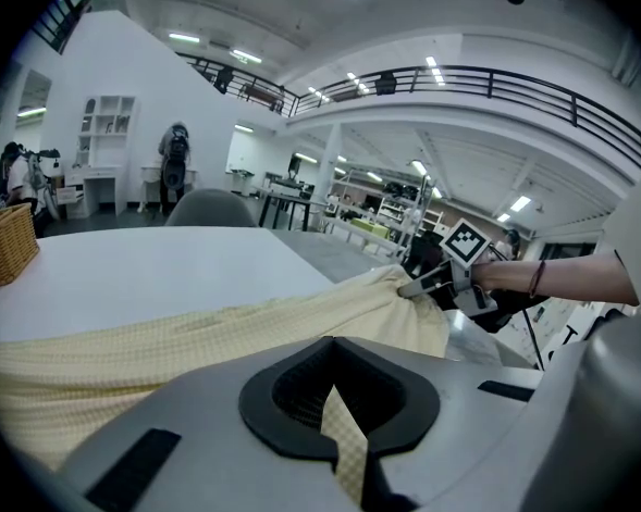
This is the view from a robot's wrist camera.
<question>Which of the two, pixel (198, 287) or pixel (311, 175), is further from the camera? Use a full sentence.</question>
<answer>Between pixel (198, 287) and pixel (311, 175), the greater distance from the camera belongs to pixel (311, 175).</answer>
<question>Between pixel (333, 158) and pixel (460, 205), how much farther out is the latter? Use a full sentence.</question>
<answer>Pixel (460, 205) sits deeper in the scene than pixel (333, 158), by 1.53 meters.</answer>
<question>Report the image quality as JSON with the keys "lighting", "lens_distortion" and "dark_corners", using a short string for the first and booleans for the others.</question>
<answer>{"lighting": "bright indoor ceiling lights", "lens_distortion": true, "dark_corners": true}</answer>
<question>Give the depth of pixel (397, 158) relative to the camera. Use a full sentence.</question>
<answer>Relative to the camera, pixel (397, 158) sits at a depth of 4.06 meters.</answer>
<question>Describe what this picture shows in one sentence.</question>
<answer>A wide-angle view from a gripper shows its jaws holding part of a pale yellow checked cloth on a table, while a person's arm works another gripper with a square black-and-white marker at the cloth's far end, in a bright white two-level room.</answer>
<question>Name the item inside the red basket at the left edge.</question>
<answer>The basket is tan, not red, and its contents aren't visible.</answer>
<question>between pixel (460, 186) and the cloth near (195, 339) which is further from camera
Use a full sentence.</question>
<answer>Of pixel (460, 186) and the cloth near (195, 339), the one sitting further away is pixel (460, 186).</answer>
